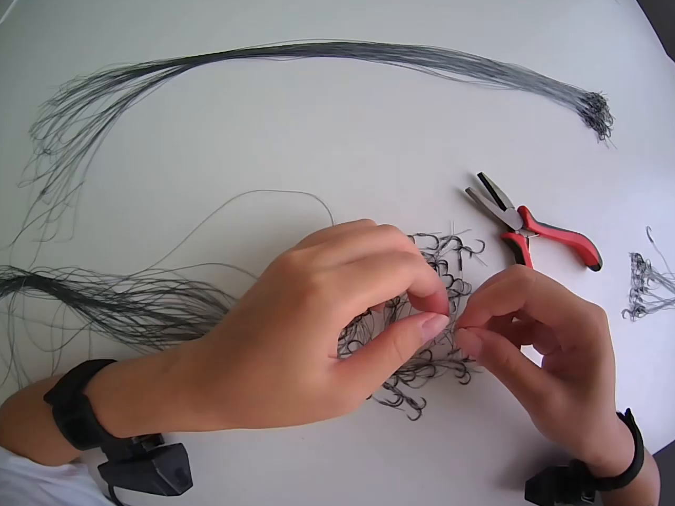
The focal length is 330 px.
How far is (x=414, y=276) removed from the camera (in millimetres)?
128

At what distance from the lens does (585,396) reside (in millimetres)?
102

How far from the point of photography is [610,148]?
0.665ft

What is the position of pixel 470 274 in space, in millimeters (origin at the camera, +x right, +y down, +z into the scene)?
(81, 12, 187)

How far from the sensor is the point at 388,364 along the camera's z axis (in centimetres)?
12.3

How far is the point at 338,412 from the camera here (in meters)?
0.118

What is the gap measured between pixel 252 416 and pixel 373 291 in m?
0.071

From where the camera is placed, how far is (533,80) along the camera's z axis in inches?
7.89

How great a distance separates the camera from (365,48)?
193 millimetres

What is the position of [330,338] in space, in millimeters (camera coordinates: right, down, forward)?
(-3, 31, 113)

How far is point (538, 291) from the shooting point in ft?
0.395

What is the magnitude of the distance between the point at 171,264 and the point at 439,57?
0.758ft

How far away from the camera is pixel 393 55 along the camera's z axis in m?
0.194

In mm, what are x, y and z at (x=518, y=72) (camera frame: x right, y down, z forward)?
(143, -146, 200)

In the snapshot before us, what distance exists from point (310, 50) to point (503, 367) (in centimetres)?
22.2

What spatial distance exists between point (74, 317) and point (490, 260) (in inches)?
11.29
